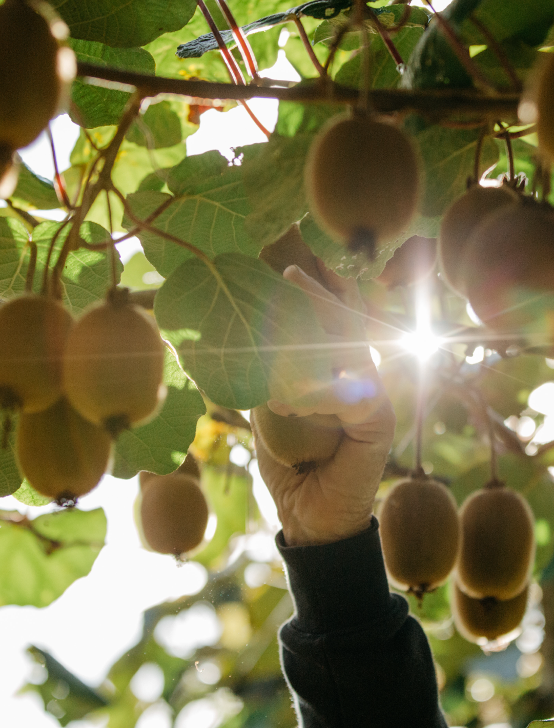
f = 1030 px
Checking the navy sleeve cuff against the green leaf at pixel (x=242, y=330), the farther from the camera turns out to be the navy sleeve cuff.
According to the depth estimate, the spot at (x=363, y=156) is 17.2 inches from the camera.
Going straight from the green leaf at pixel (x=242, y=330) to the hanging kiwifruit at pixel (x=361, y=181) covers 5.3 inches.
